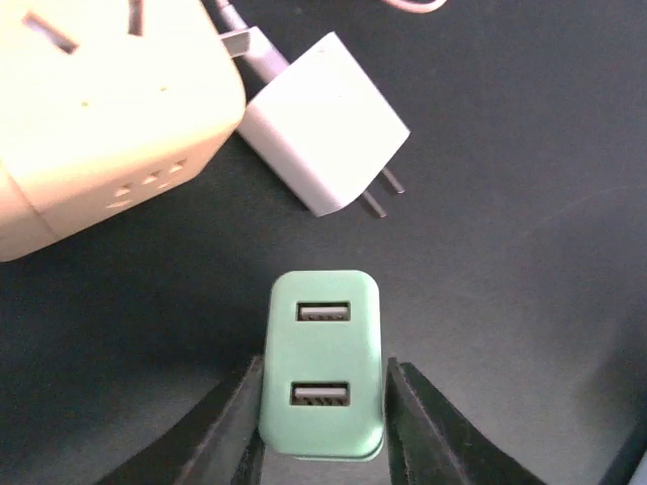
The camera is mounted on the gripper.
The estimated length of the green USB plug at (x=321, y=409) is 42 mm.
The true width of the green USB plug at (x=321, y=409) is 26 mm.
